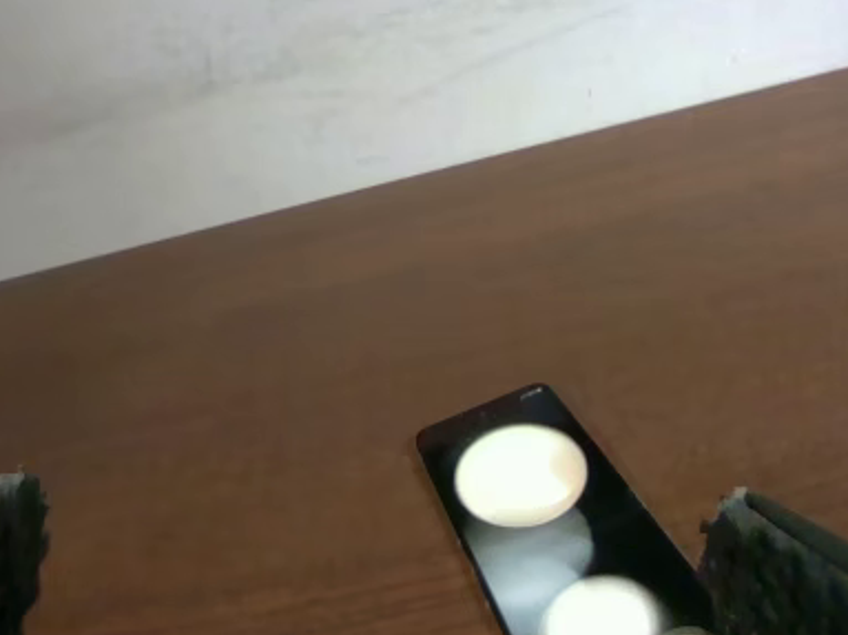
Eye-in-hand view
Relative to the gripper, the phone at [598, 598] is on the right.
In the tool frame, the up-or-down offset from the tool line to the phone is 14.7 cm down.
The approach depth from the fingertips to the phone is about 10.9 cm.
